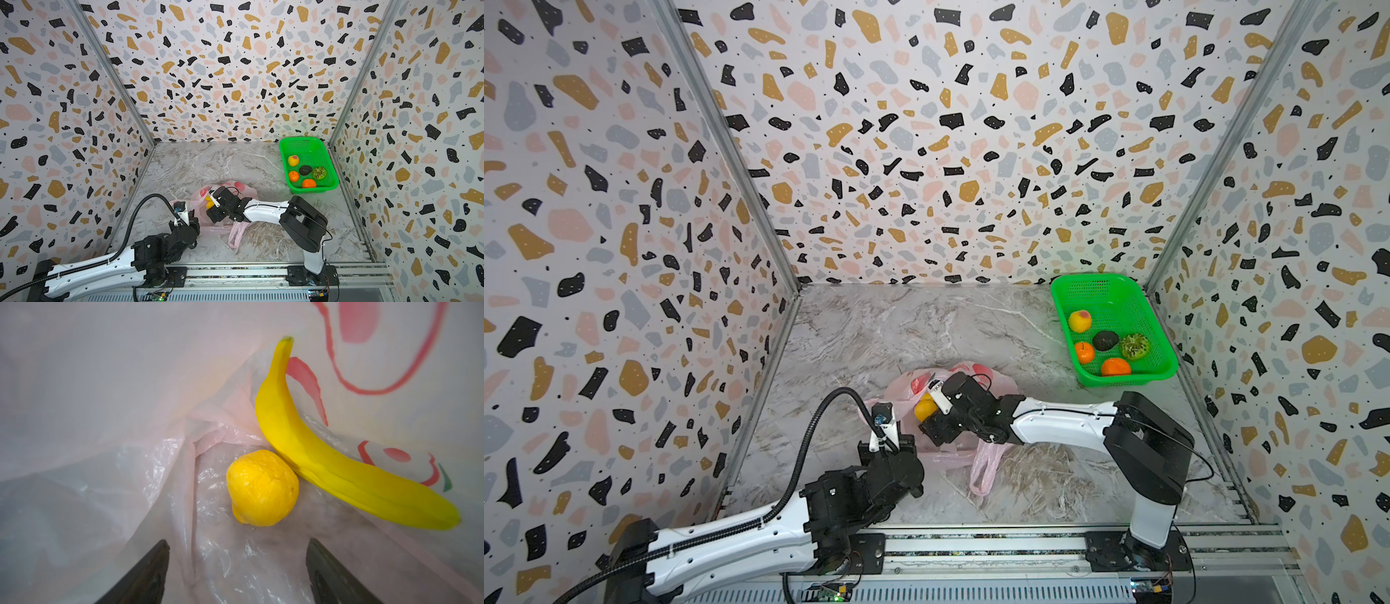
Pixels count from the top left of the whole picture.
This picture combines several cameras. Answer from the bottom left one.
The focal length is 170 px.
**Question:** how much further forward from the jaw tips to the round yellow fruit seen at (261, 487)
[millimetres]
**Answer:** About 28 millimetres, forward only.

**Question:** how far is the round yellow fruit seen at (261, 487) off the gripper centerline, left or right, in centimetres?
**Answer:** Best guess: 1.7 centimetres to the right.

